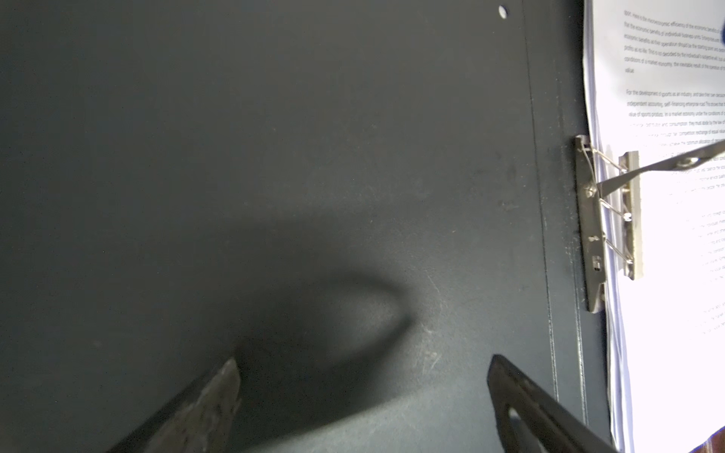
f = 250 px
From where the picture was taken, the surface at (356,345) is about 0.109 m away.
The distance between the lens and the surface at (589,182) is 0.142 m.
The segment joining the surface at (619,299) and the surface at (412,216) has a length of 0.146 m.
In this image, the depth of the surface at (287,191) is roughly 0.102 m.
